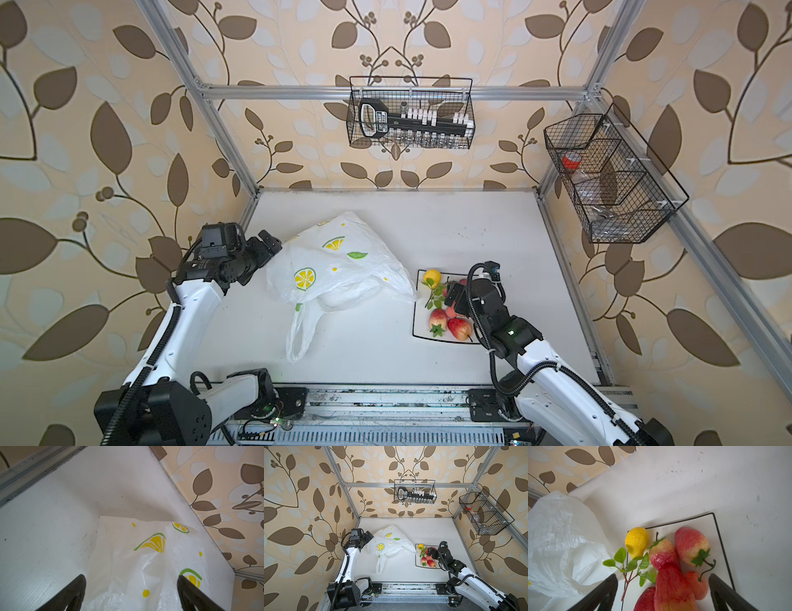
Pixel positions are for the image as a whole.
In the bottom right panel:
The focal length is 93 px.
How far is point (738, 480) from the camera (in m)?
0.208
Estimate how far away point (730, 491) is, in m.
0.206
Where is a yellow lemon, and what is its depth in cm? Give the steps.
Position in the image: (636, 541)
Edges: (625, 545), (649, 538)
Apparent size = √((649 − 625)² + (545 − 538)²) = 25 px
Actual size ≈ 5.1 cm
Distance = focal length × actual size ÷ apparent size = 93 × 5.1 ÷ 25 = 19.0 cm
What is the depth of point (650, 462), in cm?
33.9
